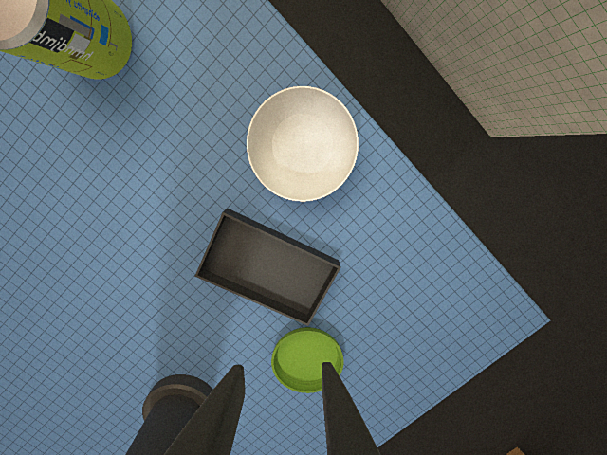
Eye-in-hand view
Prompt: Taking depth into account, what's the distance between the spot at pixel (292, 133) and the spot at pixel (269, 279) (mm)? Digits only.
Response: 161

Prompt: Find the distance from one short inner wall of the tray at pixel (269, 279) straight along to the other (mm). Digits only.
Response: 130

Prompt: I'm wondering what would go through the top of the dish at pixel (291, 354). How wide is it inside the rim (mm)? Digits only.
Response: 79

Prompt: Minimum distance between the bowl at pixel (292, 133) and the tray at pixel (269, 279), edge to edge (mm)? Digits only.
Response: 45

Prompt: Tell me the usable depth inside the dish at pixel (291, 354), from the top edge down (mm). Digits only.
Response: 13

